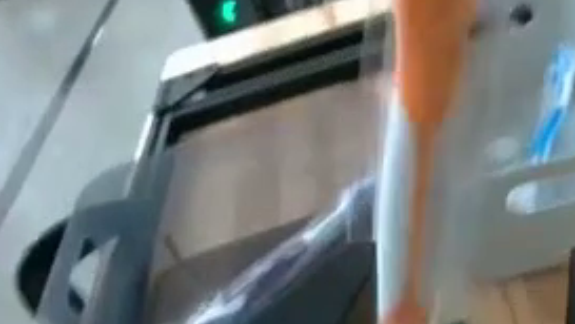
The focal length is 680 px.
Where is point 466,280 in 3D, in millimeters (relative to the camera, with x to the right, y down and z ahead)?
(101, 67, 372)

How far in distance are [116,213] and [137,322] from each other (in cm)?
8.6

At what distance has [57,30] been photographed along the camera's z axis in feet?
14.078

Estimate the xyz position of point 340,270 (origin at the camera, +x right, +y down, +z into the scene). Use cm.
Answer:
(0.8, 1.5, 9.6)

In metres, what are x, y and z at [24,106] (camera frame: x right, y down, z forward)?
(-1.212, -0.262, 3.494)

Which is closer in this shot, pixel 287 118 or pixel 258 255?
pixel 258 255

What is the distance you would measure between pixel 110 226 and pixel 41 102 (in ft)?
10.412

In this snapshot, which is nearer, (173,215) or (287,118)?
(173,215)

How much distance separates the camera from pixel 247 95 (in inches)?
25.13

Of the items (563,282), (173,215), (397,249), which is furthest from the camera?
(173,215)

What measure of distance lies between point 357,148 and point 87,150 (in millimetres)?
2475

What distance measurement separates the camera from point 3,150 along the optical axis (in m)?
3.162

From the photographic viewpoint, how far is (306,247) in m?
0.413

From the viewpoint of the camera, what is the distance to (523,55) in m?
0.484

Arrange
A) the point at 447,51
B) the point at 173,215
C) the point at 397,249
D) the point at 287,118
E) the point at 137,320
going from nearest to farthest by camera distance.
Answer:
the point at 447,51 < the point at 397,249 < the point at 137,320 < the point at 173,215 < the point at 287,118

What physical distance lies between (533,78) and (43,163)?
2688 millimetres

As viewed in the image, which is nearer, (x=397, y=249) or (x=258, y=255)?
(x=397, y=249)

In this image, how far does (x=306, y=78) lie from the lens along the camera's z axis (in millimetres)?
629

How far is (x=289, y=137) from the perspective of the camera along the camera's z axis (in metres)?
0.580

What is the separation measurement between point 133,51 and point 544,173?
11.239 ft

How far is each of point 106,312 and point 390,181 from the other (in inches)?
13.01

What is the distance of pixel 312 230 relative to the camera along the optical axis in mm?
431

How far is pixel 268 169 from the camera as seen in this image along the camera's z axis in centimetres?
55.3
